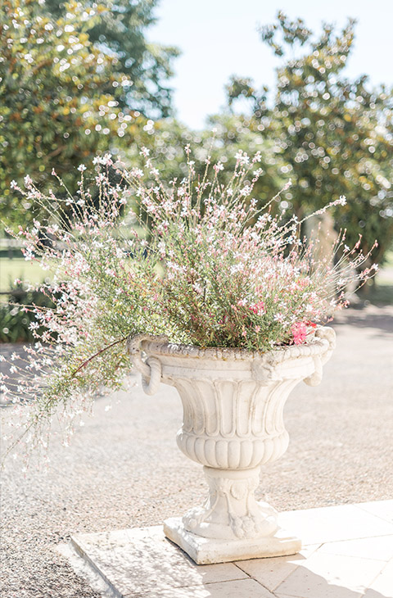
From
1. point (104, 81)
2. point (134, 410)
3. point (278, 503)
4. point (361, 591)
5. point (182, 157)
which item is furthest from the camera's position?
point (182, 157)

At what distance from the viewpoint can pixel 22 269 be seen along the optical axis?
1021 centimetres

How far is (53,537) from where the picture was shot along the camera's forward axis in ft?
11.9

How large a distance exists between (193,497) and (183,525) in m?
0.90

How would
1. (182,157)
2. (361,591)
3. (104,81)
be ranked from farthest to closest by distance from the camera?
(182,157) > (104,81) > (361,591)

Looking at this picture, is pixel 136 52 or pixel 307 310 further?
pixel 136 52

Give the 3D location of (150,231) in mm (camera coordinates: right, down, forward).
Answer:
(-220, -321, 3348)

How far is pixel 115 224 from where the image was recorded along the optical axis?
135 inches

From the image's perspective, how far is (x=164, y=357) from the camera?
314cm

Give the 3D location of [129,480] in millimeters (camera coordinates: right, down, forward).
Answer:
(-435, 1183, 4590)

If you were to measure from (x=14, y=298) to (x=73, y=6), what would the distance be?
13.5 ft

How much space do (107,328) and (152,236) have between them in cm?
49

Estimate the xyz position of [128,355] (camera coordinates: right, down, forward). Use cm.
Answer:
(-31, 26, 327)

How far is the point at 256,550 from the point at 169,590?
0.49 m

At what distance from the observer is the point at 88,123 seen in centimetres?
940

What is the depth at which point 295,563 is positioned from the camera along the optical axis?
3.17 meters

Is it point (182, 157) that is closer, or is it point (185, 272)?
point (185, 272)

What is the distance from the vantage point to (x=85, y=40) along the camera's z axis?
969cm

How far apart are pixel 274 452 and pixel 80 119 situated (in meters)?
7.06

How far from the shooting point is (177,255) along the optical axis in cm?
315

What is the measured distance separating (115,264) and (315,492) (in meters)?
2.07

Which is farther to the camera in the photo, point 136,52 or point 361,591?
point 136,52

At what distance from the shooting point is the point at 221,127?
13977 millimetres
